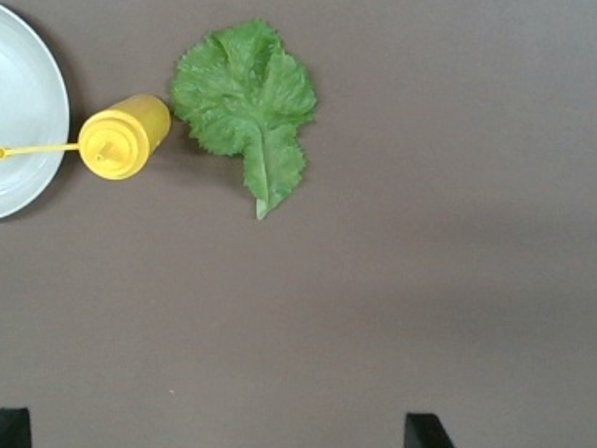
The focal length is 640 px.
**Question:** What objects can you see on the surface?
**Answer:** A plate, a squeeze bottle and a lettuce leaf

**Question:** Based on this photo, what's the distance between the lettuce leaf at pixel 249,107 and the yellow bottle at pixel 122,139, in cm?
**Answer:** 16.2 cm

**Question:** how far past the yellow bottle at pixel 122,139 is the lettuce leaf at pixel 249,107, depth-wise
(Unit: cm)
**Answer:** 13.7 cm

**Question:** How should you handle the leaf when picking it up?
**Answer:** Grip it gently near the thick stem so that it doesn't tear or get crushed.

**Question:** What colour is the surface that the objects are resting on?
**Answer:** Greyish brown

